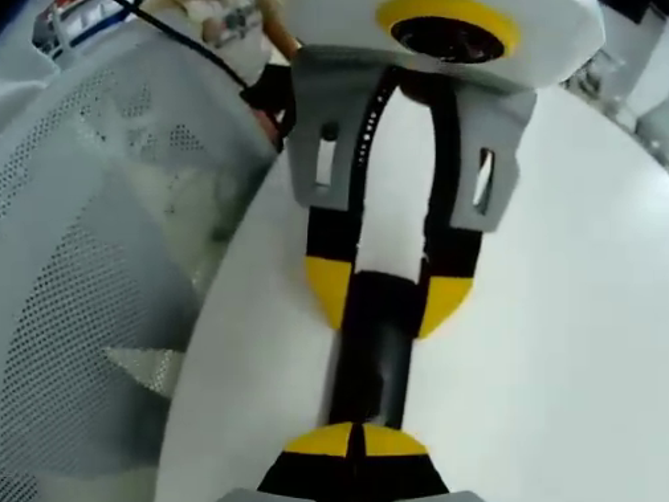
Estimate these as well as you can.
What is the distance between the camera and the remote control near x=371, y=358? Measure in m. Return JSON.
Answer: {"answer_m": 0.130}
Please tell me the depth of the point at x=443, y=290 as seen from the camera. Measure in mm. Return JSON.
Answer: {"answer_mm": 118}
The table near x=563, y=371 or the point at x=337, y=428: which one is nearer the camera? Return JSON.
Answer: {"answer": "point at x=337, y=428"}
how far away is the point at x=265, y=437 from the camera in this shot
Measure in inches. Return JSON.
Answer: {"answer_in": 4.9}
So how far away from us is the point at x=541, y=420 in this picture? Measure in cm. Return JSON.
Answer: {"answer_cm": 11.7}
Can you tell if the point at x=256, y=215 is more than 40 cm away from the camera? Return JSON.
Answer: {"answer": false}
